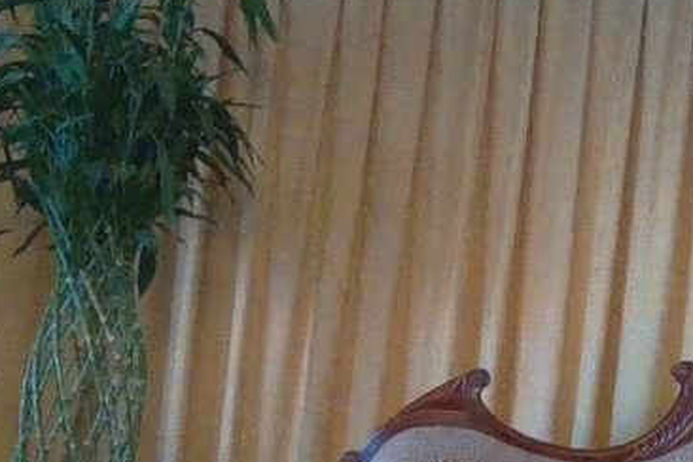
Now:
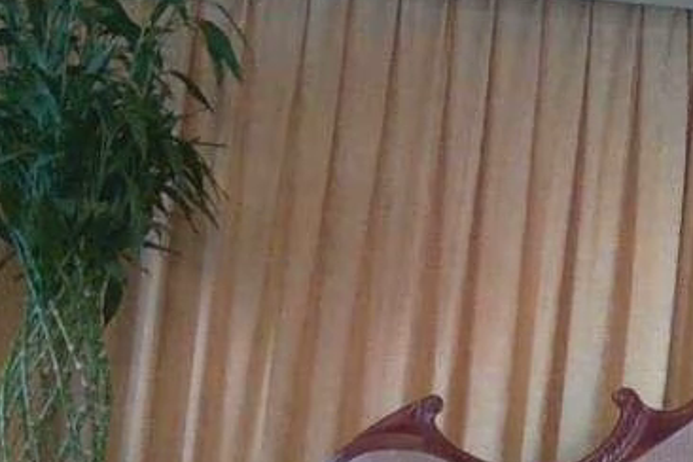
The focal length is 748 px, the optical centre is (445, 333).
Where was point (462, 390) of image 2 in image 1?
[511, 364]
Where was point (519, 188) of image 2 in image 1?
[571, 149]
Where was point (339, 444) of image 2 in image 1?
[381, 420]
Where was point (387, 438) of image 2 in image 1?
[430, 414]
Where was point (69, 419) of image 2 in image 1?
[102, 393]
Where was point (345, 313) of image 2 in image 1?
[387, 284]
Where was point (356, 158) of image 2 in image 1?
[398, 120]
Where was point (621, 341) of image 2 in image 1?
[680, 312]
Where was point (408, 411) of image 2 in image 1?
[452, 386]
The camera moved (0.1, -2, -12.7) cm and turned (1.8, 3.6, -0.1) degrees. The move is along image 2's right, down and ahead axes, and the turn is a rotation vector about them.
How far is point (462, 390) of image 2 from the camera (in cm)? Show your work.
In image 1: (511, 364)
Lens distortion: small
Without the rotation = (511, 364) rotated by (-1.8, -3.6, 0.1) degrees = (464, 388)
Parallax in x = 464 − 462 = 2 px, too small to triangulate
Depth by eye ≈ 267.8 cm
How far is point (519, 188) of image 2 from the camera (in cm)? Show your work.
In image 1: (571, 149)
Lens distortion: small
Without the rotation = (571, 149) rotated by (-1.8, -3.6, 0.1) degrees = (523, 175)
Parallax in y = 175 − 188 = -13 px
Pixels from centre = 175 − 333 = -158 px
Depth = (focal length × move down − pixels from centre × move ahead) / parallax = (748 × (-2) − (-158) × (-12.7)) / (-13) = (-1496 − 2006.6) / (-13) = -3502.6 / (-13) = 269.4 cm
